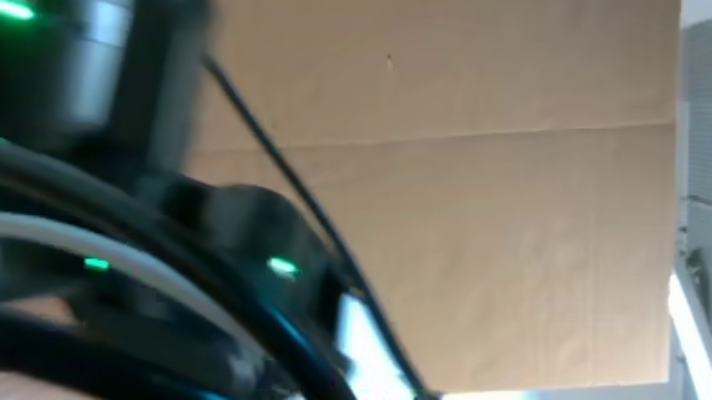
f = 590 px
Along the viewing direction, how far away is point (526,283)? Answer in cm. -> around 88.7cm
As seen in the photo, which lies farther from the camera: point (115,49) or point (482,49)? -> point (482,49)
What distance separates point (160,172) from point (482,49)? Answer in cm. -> around 72.2cm
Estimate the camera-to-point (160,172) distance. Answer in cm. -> around 18.9cm
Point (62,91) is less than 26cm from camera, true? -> yep
